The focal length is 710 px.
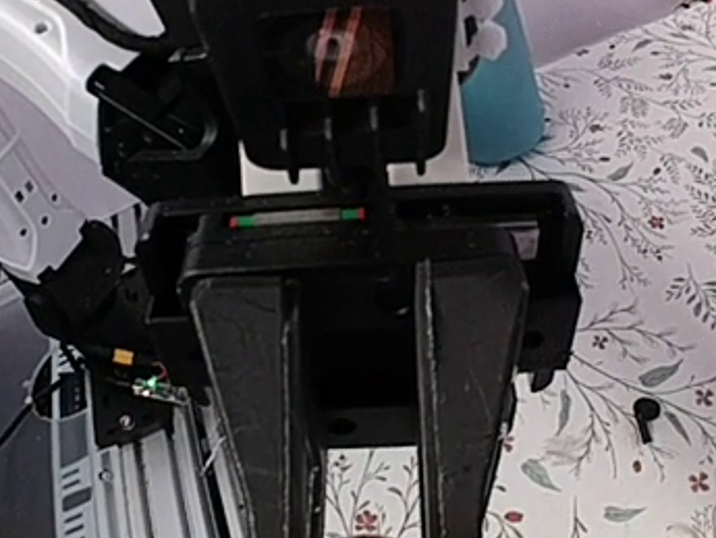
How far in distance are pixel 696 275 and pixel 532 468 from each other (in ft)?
0.652

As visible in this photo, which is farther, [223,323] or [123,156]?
[123,156]

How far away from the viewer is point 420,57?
0.316 feet

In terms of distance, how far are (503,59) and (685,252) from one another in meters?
0.217

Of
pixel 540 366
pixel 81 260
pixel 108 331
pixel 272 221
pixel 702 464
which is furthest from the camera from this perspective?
pixel 108 331

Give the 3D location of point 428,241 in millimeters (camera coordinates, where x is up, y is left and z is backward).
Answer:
(5, -14, -143)

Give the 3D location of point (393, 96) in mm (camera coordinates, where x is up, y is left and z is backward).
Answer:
(26, -5, -106)

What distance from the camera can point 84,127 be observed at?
26.0cm

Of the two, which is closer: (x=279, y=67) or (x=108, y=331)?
(x=279, y=67)

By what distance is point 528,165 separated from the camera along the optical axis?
2.076 feet

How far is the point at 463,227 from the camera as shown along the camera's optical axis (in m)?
0.147

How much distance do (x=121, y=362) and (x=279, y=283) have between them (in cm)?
45.0

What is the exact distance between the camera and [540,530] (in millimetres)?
405

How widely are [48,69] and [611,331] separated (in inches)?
15.86

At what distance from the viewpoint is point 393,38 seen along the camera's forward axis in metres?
0.094

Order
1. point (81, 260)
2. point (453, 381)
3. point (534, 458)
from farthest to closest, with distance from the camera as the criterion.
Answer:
1. point (81, 260)
2. point (534, 458)
3. point (453, 381)

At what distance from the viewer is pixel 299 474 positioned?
0.123 metres

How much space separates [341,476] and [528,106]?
35.7cm

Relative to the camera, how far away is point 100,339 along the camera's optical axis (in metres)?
0.548

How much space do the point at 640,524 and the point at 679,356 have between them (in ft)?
0.419

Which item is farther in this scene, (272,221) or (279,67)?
(272,221)

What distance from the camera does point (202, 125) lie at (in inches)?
9.65

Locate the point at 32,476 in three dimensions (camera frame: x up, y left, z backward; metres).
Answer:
(-0.177, 0.278, -0.544)
